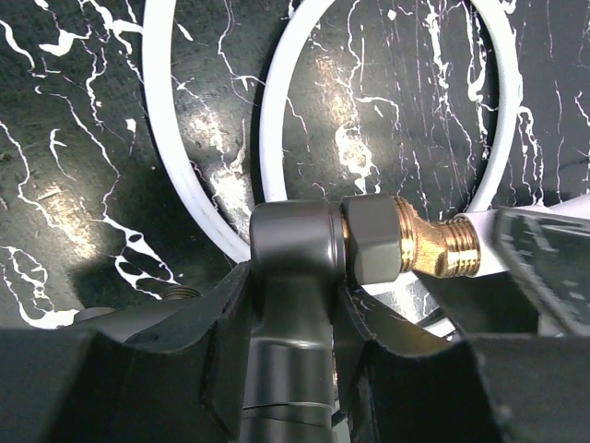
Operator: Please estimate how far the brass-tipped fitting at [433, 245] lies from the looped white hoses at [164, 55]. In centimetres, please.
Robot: 16.8cm
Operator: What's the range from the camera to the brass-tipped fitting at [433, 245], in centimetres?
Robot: 11.3cm
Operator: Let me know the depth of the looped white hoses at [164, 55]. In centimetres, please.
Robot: 19.0cm
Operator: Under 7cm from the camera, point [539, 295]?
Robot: No
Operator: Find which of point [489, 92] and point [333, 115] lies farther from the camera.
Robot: Point [489, 92]
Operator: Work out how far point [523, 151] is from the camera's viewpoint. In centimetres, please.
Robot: 34.2cm
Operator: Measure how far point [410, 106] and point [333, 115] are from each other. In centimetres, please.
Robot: 6.8cm
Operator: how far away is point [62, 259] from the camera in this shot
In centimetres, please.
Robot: 20.2cm
